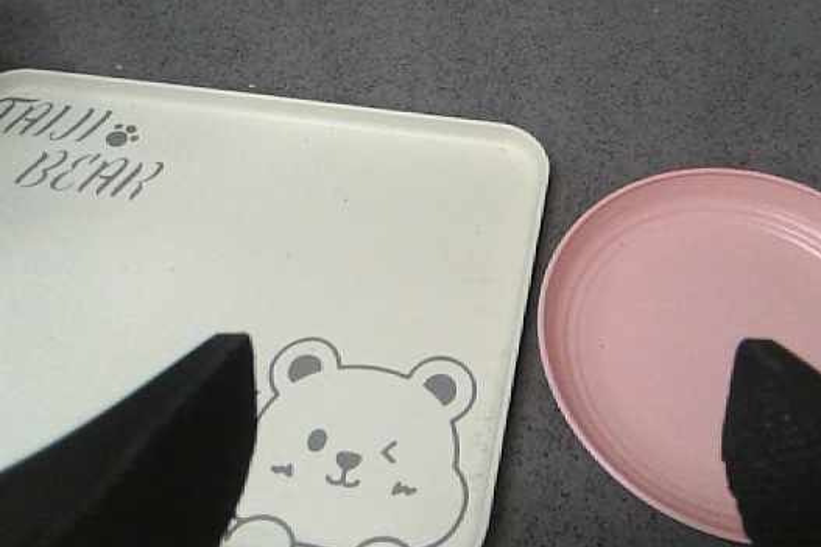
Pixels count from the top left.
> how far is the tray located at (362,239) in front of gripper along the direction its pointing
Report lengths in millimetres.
301 millimetres.
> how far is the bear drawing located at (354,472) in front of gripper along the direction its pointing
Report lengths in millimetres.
189 millimetres.
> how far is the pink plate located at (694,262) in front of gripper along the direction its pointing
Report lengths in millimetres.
280 millimetres.
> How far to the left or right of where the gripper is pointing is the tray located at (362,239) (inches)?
2.9 inches to the left.
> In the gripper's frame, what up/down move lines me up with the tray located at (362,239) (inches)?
4.3 inches down.
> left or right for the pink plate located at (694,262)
Right.
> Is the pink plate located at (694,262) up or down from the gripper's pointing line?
Down.
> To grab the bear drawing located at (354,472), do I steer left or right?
Left.
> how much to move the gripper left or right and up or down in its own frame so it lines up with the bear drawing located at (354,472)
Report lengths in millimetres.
65 millimetres to the left, then 177 millimetres down.
